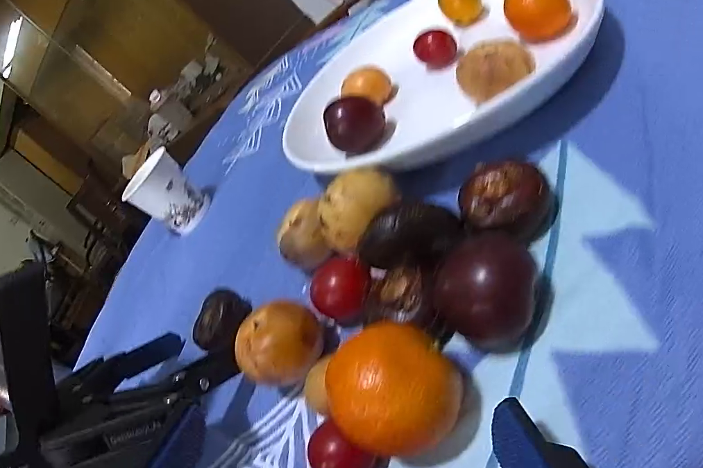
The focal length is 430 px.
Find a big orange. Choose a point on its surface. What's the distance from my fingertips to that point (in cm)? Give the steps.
Where the fingertips would meet: pixel (354, 408), depth ≈ 12.9 cm
Big orange: pixel (395, 392), depth ≈ 12.4 cm
Ahead = object depth − fingertip depth = 12.4 − 12.9 = -0.5 cm
Right of the fingertips ≈ 1.2 cm
Down from the fingertips ≈ -0.6 cm
Distance = √(ahead² + right² + down²) = √((-0.5)² + 1.2² + (-0.6)²) = 1.4 cm
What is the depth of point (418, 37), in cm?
27.4
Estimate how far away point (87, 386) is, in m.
0.24
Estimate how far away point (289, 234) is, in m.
0.23
